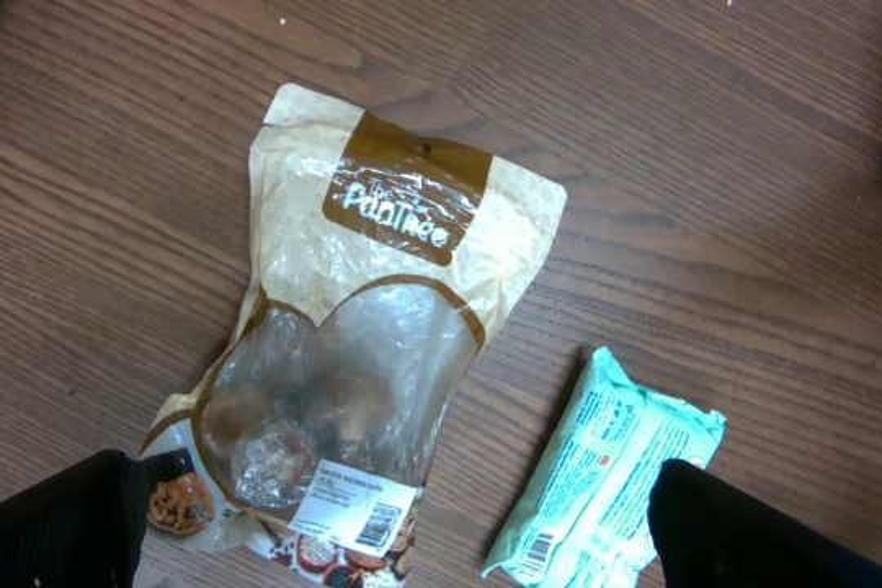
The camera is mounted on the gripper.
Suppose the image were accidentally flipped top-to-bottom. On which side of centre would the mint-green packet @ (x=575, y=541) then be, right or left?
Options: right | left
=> right
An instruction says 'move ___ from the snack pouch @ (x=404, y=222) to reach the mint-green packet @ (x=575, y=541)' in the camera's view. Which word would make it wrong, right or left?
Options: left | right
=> left
